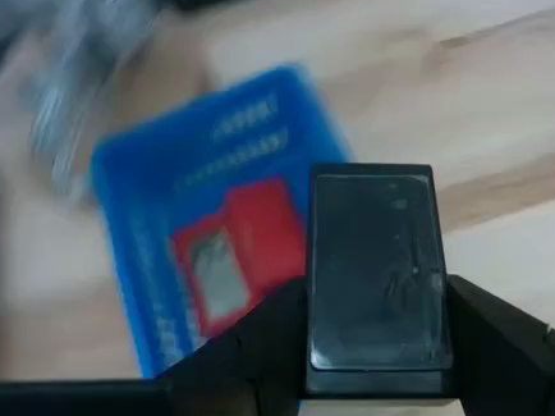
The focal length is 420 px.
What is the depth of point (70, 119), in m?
0.220
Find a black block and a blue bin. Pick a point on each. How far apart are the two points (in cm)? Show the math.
Black block: at (375, 270), depth ≈ 10.0 cm
Blue bin: at (154, 232), depth ≈ 22.8 cm
Difference in the image plane ≈ 11.1 cm
Depth difference = 22.8 − 10.0 = 12.8 cm
Total distance = √(difference in the image plane² + depth difference²) = √(11.1² + 12.8²) = 16.9 cm
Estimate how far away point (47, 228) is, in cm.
26.0
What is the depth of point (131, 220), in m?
0.211
